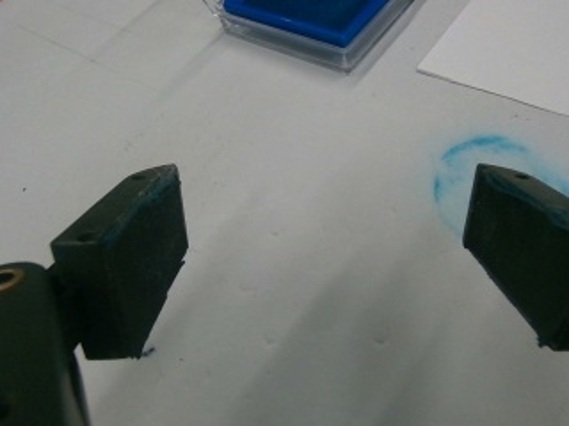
**What's the camera's distance to the spot at pixel (560, 242) (mm)?**
69 mm

**Of the spot at pixel (320, 160) and the spot at pixel (313, 295), which has the smaller depth?**
The spot at pixel (313, 295)

**The spot at pixel (560, 242) is how far from the spot at pixel (175, 377) (mm)?**
119 mm

**the spot at pixel (447, 306) vs the spot at pixel (516, 22), which is further away**
The spot at pixel (516, 22)

**Figure out whether the spot at pixel (175, 377) or the spot at pixel (4, 162) is nearer the camera.**
The spot at pixel (175, 377)

**The spot at pixel (320, 160) and the spot at pixel (516, 22): distance (mm)?**
116 mm

